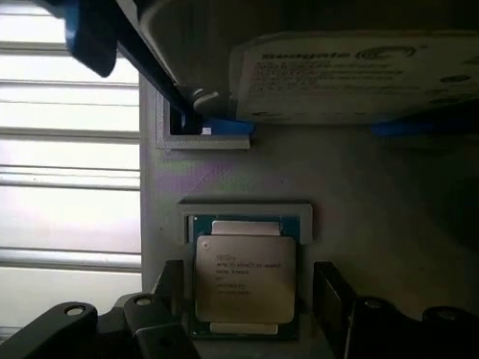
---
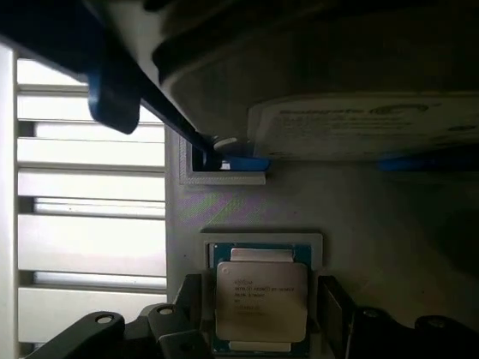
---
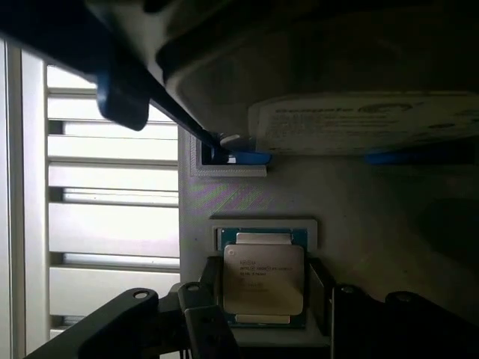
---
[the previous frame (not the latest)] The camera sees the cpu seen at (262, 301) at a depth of 15 cm.
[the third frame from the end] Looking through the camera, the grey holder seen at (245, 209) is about 16 cm away.
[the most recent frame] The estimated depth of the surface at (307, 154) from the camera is 16 cm.
